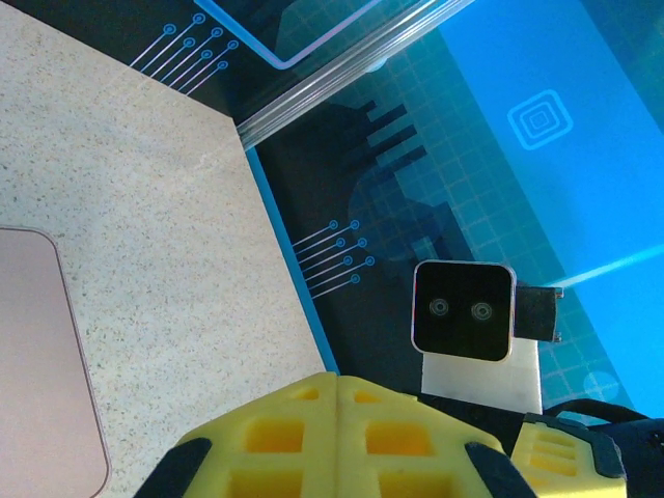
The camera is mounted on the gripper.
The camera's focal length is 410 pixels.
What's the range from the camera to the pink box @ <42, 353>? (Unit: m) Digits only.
0.243
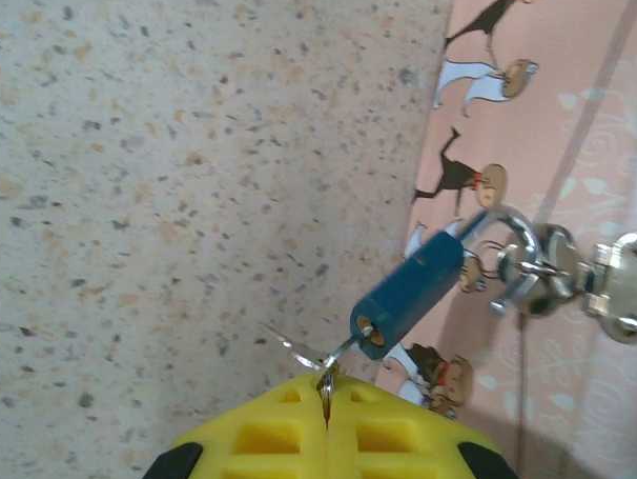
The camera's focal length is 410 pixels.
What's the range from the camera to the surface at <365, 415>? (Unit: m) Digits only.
0.072
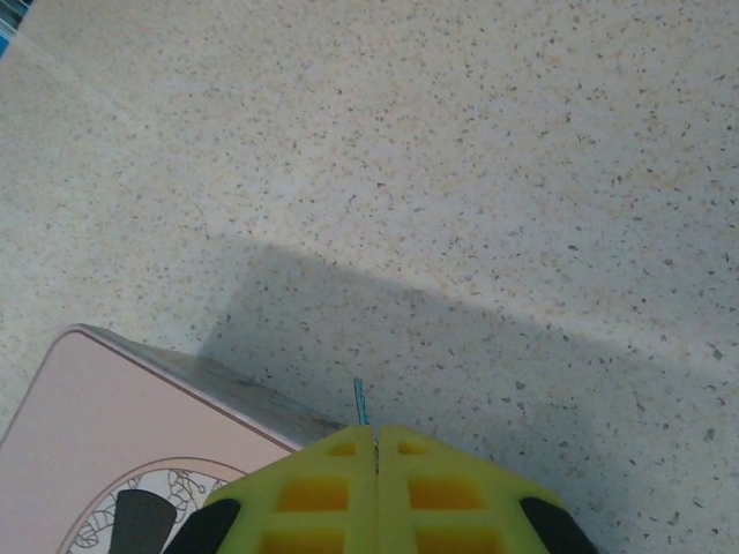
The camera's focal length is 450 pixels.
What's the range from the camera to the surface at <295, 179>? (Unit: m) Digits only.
0.288
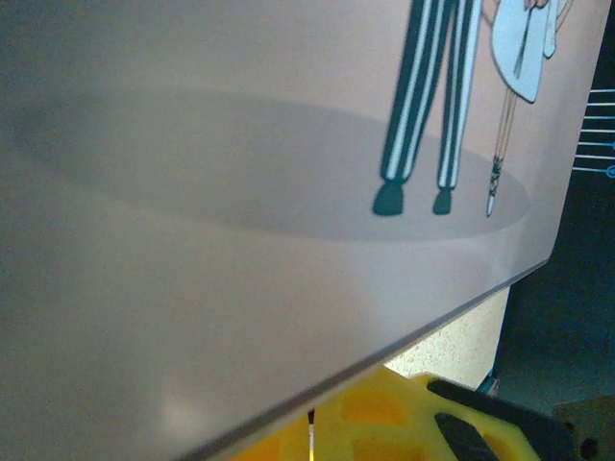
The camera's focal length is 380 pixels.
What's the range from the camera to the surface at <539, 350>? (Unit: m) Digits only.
0.596
